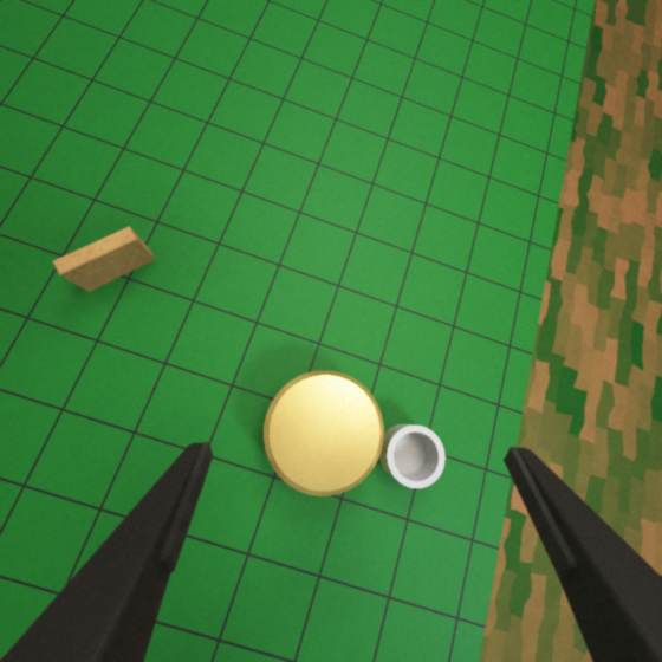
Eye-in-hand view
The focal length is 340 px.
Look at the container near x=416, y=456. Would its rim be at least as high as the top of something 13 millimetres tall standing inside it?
Yes.
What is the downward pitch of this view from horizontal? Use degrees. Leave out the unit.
76
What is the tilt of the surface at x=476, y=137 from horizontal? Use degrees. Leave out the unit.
0
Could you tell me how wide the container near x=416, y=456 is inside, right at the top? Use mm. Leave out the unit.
34
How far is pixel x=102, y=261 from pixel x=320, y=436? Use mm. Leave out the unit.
201
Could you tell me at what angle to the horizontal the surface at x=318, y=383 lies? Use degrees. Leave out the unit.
0
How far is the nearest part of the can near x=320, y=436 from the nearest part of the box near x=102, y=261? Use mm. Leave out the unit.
150
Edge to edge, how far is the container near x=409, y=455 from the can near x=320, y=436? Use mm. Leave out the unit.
6
